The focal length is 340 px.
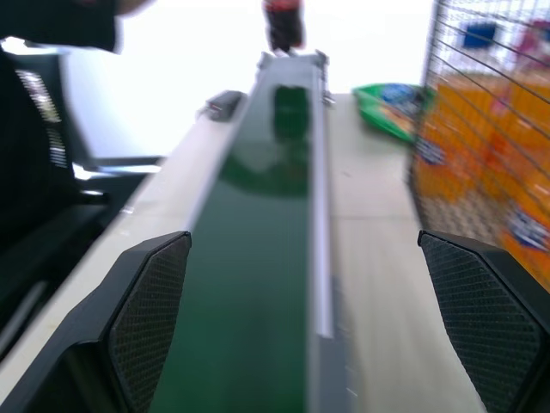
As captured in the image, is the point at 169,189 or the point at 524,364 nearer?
the point at 524,364

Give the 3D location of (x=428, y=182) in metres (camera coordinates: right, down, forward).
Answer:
(0.153, -0.026, 0.337)

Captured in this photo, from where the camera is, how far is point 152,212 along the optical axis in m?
0.375

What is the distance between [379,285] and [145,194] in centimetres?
28.9

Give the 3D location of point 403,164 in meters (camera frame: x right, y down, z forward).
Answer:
(0.153, -0.052, 0.402)

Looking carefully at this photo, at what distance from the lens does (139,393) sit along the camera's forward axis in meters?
0.066

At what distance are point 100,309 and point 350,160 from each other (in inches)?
15.15

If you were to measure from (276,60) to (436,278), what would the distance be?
1.930 ft

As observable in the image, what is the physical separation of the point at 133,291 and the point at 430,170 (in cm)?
32.1

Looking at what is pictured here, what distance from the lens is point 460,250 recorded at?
83 millimetres

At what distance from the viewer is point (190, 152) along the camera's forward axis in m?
0.487

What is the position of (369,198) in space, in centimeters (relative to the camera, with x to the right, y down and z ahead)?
(9.8, -1.0, 35.0)

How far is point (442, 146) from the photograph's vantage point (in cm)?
30.6

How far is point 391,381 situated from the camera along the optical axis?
0.202 metres

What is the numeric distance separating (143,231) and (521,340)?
0.338 m

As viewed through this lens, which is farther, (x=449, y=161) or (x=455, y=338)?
(x=449, y=161)

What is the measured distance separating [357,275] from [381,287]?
0.020m

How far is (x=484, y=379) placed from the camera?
7.2 centimetres

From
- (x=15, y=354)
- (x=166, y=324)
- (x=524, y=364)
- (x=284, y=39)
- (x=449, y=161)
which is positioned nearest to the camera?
(x=524, y=364)

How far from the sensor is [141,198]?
403 mm

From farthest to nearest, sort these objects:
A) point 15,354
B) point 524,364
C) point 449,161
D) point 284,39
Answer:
1. point 284,39
2. point 449,161
3. point 15,354
4. point 524,364

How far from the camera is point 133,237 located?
0.341 meters

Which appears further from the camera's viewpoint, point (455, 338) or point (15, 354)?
point (15, 354)
